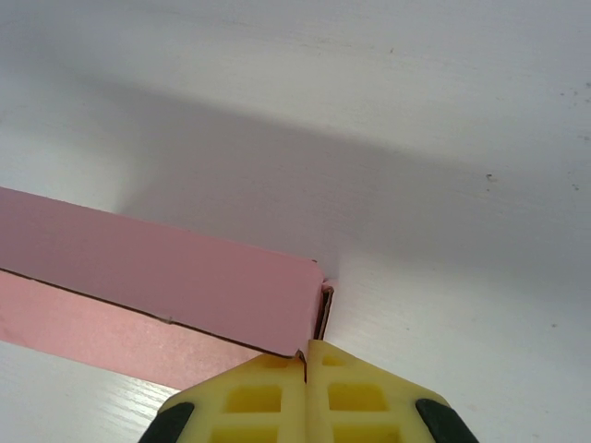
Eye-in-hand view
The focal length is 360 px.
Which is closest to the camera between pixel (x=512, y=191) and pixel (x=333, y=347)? pixel (x=333, y=347)
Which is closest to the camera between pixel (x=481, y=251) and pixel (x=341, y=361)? pixel (x=341, y=361)
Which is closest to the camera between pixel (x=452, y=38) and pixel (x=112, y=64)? pixel (x=452, y=38)
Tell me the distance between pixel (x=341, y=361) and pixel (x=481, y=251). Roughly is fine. 144 mm
